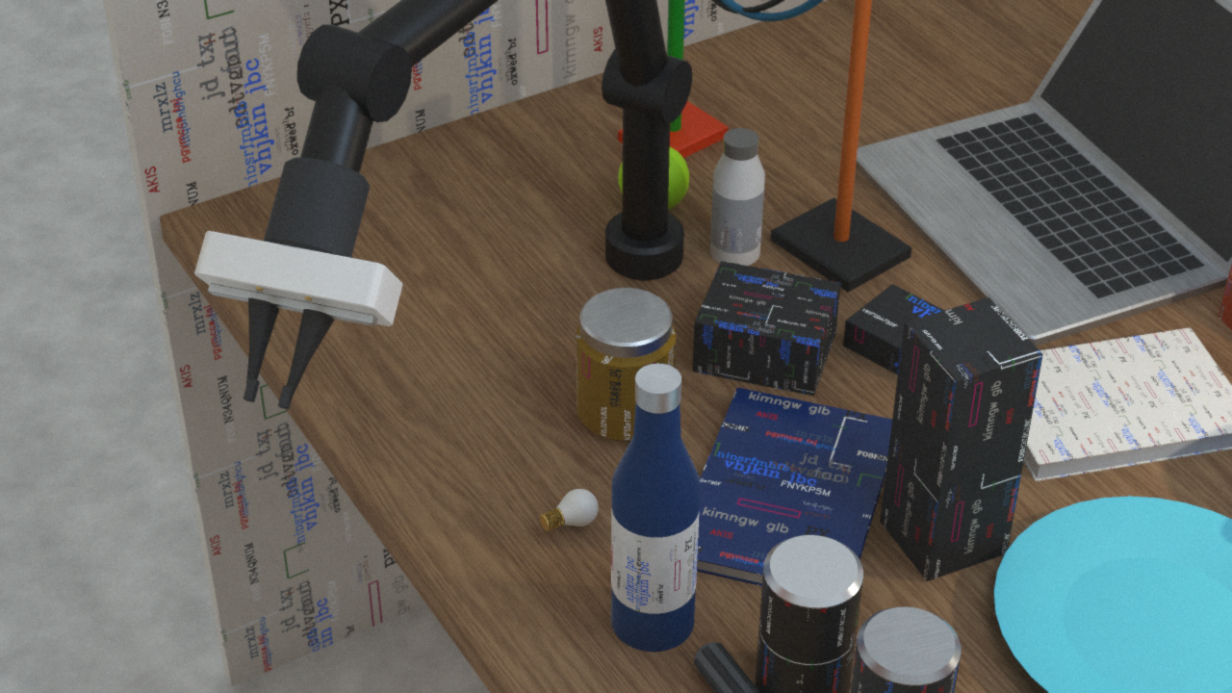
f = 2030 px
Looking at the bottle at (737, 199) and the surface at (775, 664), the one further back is the bottle at (737, 199).
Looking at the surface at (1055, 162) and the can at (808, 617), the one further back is the surface at (1055, 162).
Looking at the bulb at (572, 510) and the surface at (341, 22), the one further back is the surface at (341, 22).
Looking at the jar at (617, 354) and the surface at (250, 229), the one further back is the surface at (250, 229).
